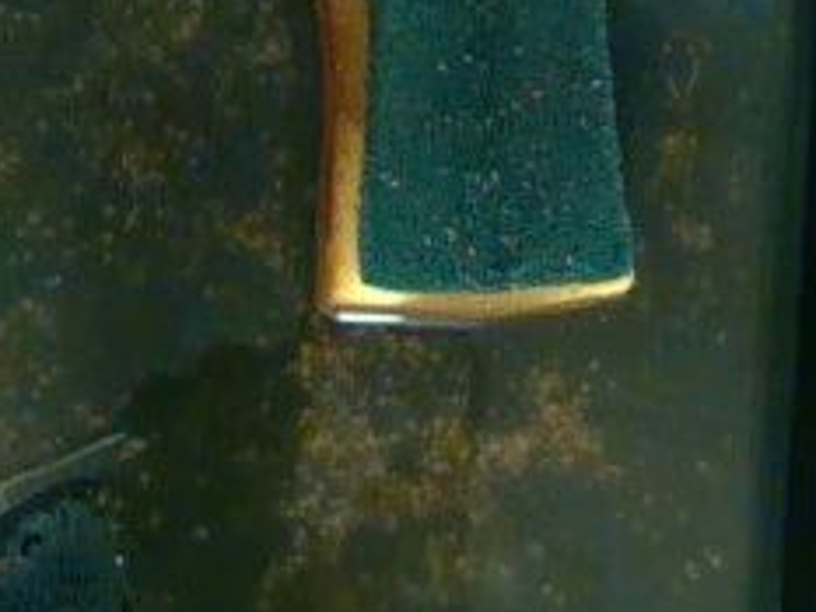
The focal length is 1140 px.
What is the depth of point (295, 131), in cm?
21.8
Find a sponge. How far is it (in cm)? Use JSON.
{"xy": [471, 208], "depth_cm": 19.8}
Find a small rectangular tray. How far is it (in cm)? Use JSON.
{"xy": [527, 529], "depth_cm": 21.5}
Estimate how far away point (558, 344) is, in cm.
22.4
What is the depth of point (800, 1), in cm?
25.4
